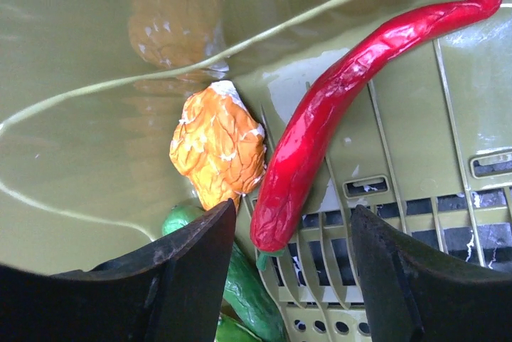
The lateral move that lines the hand up with the green cucumber at (x=247, y=298) is three centimetres left.
The lateral move that lines the hand up with the red chili pepper at (x=434, y=19) is six centimetres right.
Looking down the gripper's axis, the fingertips are behind the red chili pepper at (x=434, y=19) by four centimetres.
